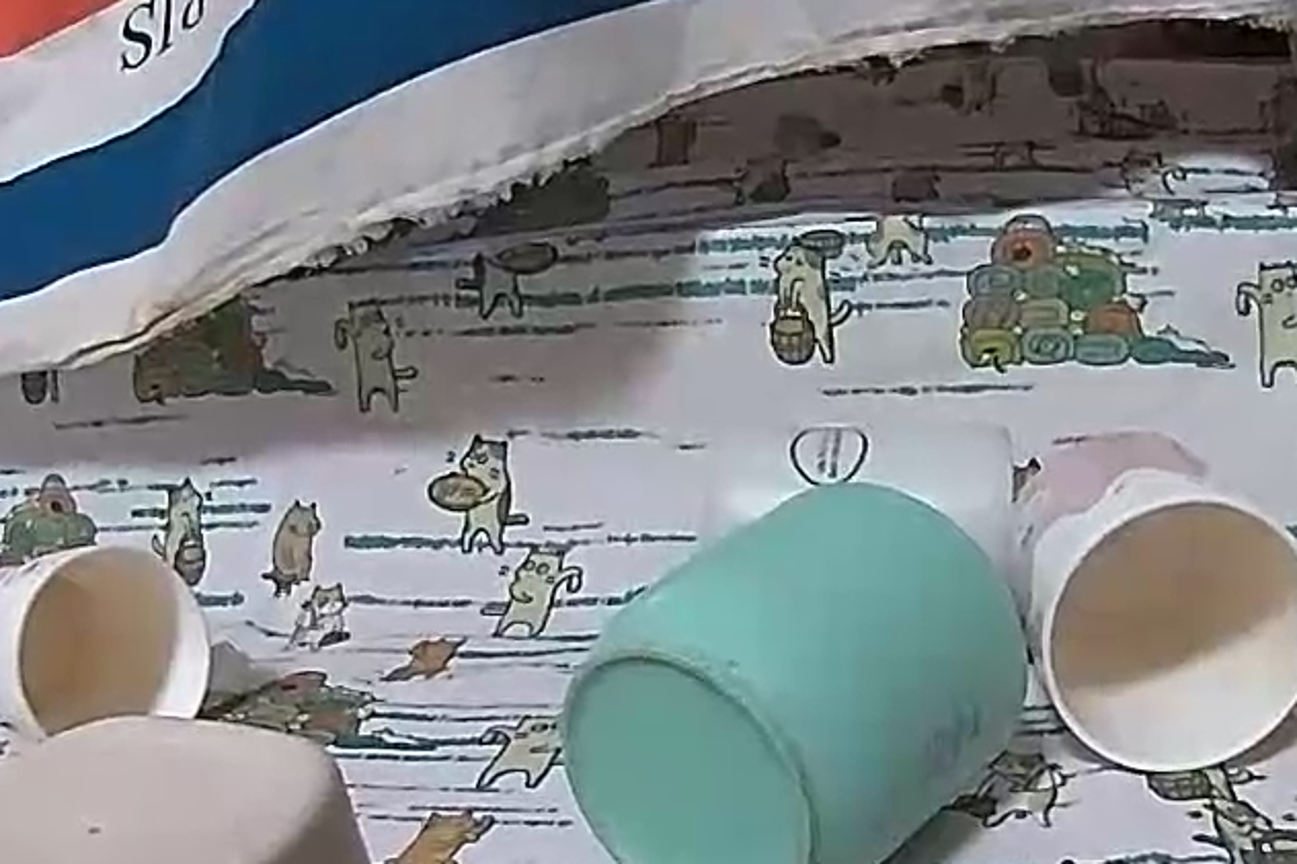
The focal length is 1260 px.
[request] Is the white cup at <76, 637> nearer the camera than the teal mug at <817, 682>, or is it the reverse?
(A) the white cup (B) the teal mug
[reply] (B) the teal mug
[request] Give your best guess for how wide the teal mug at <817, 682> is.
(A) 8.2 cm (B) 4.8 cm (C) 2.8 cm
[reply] (A) 8.2 cm
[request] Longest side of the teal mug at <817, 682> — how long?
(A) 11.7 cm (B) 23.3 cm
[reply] (A) 11.7 cm
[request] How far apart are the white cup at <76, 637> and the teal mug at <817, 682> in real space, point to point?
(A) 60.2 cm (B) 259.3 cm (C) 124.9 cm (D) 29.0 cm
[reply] (D) 29.0 cm
